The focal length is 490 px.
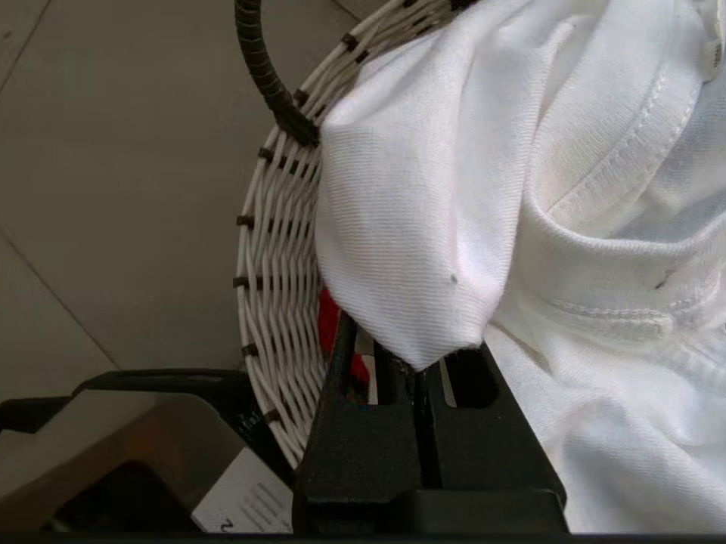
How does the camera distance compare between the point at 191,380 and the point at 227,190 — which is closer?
the point at 191,380

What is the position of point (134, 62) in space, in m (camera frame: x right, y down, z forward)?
(-0.328, -0.302, 0.700)

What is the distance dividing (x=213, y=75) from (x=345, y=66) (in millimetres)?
457

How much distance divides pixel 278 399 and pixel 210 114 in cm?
49.3

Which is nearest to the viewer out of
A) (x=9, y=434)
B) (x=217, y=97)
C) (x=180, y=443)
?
(x=180, y=443)

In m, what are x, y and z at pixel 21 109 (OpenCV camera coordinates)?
(-0.547, -0.261, 0.778)

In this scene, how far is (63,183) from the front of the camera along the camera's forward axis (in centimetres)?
75.8

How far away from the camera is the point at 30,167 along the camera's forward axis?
77.8cm

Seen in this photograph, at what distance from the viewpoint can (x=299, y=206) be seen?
1.060 feet

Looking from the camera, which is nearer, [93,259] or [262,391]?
[262,391]

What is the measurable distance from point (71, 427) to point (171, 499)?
0.404 ft

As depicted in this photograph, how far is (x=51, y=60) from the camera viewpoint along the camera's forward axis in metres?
0.752

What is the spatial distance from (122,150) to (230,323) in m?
0.301

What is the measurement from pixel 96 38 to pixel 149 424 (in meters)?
0.596

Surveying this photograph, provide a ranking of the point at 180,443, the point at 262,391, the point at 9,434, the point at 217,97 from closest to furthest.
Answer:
the point at 262,391 → the point at 180,443 → the point at 9,434 → the point at 217,97

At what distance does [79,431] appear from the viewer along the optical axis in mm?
451

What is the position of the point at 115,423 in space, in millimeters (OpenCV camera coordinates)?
(-220, 134, 436)

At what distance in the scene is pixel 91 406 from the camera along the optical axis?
0.454m

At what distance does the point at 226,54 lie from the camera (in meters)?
0.656

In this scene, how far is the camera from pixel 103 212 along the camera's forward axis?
73.6 cm

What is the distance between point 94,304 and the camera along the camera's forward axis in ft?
2.496

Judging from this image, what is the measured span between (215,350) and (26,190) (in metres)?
0.422

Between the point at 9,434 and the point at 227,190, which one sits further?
the point at 227,190
